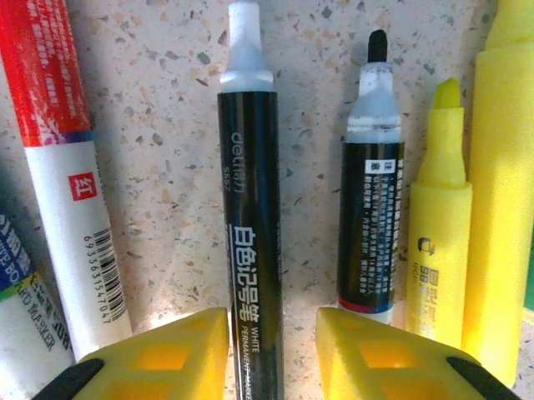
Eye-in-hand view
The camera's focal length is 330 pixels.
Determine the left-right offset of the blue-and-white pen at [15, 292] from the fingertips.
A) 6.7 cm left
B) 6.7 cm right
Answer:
A) 6.7 cm left
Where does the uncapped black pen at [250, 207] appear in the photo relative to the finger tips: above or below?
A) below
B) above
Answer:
B) above
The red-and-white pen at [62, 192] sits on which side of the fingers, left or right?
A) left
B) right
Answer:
A) left
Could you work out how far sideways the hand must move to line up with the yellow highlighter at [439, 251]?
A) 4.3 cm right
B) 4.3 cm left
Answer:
A) 4.3 cm right
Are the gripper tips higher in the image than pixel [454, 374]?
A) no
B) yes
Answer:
B) yes
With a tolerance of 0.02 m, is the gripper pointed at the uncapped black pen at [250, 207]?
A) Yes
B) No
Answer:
B) No
